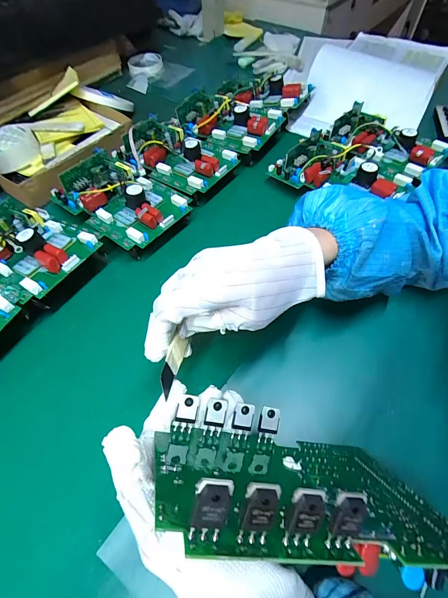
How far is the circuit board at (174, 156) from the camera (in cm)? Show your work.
Edge pixels: (132, 130), (234, 176)
Physical size ≈ 17.0 cm
Size in pixels = √((234 − 132)² + (176 − 130)²) = 112 px
Focal length ≈ 310 px
Distance from the camera = focal length × physical size ÷ size in pixels = 310 × 17.0 ÷ 112 = 47.1 cm
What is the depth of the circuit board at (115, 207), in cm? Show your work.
Edge pixels: (69, 169), (166, 232)
Physical size ≈ 15.5 cm
Size in pixels = √((166 − 69)² + (232 − 169)²) = 116 px
Distance from the camera = focal length × physical size ÷ size in pixels = 310 × 15.5 ÷ 116 = 41.4 cm
